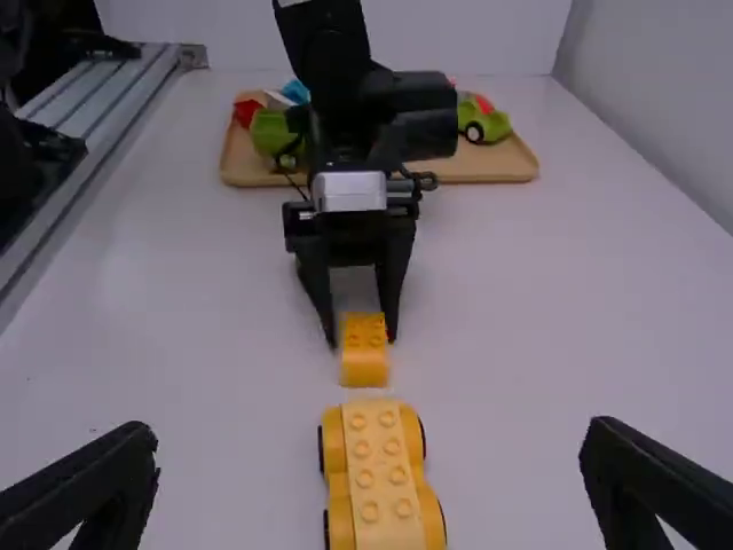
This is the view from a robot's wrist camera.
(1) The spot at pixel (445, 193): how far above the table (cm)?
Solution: 0.0 centimeters
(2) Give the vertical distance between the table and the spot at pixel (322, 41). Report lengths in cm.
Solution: 17.6 centimeters
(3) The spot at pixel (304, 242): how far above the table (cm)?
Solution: 7.1 centimeters
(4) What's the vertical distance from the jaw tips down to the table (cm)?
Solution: 17.0 centimeters
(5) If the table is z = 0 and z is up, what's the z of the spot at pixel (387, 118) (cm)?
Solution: 11.9 centimeters
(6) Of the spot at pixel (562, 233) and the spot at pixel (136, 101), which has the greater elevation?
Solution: the spot at pixel (136, 101)
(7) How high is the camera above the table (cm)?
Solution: 25.9 centimeters
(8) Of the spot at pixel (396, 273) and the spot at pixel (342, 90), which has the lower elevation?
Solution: the spot at pixel (396, 273)
